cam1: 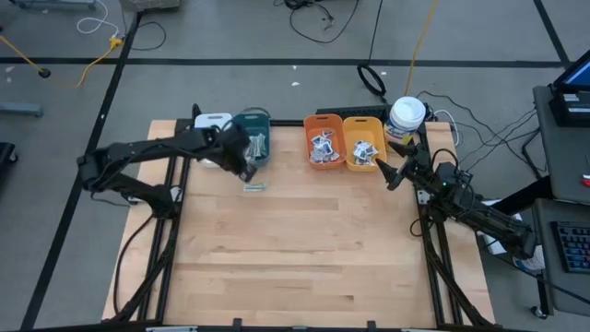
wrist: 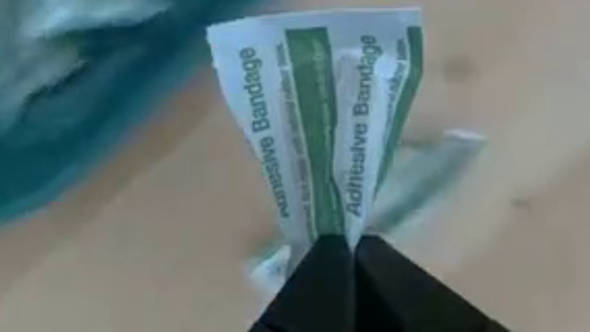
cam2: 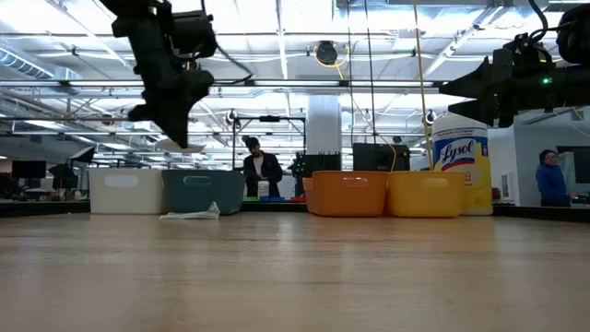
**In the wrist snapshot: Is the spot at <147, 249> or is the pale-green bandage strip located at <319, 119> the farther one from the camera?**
The spot at <147, 249>

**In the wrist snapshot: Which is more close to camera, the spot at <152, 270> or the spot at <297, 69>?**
The spot at <297, 69>

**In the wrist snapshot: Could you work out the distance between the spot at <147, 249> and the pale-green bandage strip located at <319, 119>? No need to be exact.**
About 117 mm

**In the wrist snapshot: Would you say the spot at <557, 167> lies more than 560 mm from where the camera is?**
No

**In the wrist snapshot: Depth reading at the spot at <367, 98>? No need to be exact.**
About 109 mm

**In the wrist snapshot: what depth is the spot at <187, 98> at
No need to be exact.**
About 209 mm

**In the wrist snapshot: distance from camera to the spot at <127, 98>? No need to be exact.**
About 203 mm

